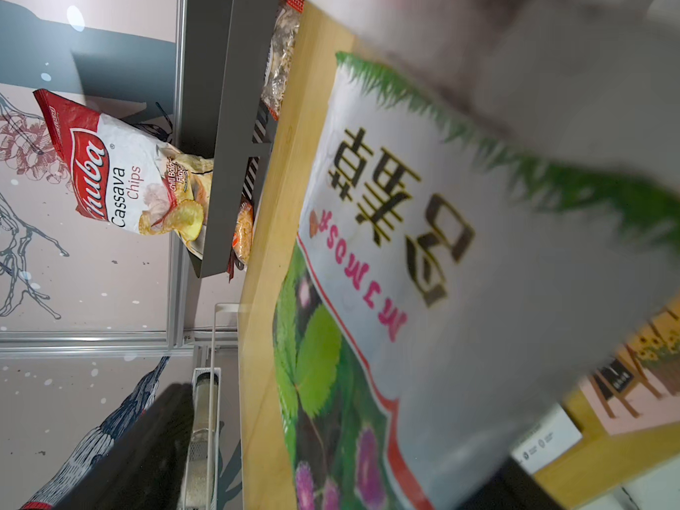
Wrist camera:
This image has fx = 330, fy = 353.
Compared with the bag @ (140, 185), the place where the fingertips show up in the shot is lower.
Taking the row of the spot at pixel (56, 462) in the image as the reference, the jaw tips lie above it.
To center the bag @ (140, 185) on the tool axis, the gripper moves 201 mm left and 70 mm down.
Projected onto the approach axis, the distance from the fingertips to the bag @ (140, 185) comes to 311 mm.
